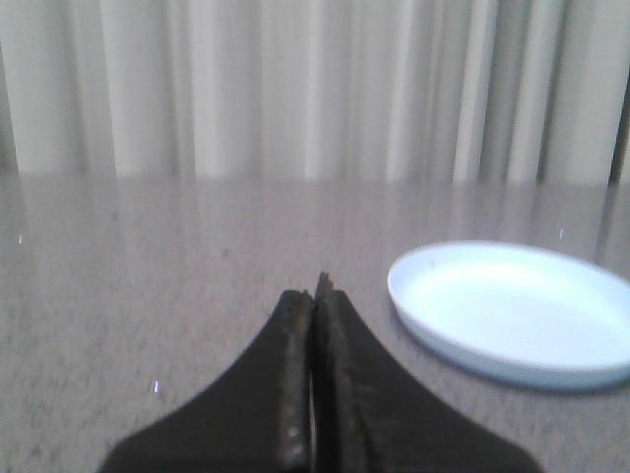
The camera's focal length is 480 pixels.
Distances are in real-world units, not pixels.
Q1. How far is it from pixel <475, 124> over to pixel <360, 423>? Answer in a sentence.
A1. The distance from pixel <475, 124> to pixel <360, 423> is 739mm.

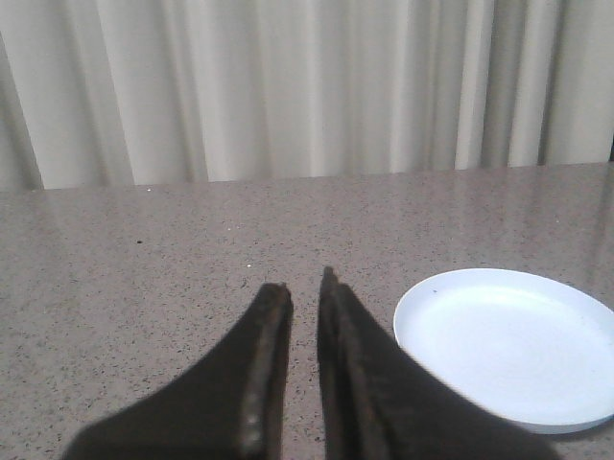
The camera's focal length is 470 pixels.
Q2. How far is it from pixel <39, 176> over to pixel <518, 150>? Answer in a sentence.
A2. The distance from pixel <39, 176> to pixel <518, 150> is 799mm.

